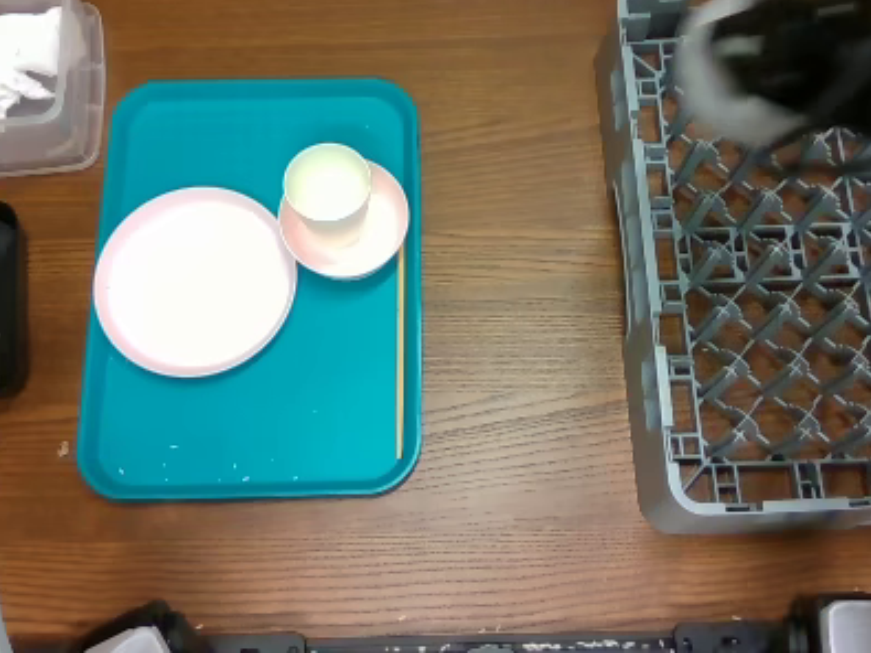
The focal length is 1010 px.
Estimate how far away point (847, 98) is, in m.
0.558
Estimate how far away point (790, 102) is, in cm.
58.6
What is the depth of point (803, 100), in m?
0.590
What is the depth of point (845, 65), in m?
0.556
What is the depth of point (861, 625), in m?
0.628
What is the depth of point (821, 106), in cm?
58.2
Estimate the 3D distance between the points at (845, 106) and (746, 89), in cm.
5.5
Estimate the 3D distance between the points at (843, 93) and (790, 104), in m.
0.034
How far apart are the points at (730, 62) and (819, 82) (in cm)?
8.3
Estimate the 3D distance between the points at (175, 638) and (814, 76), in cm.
55.3
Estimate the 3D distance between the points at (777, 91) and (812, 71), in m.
0.022
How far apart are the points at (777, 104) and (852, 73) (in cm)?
4.5
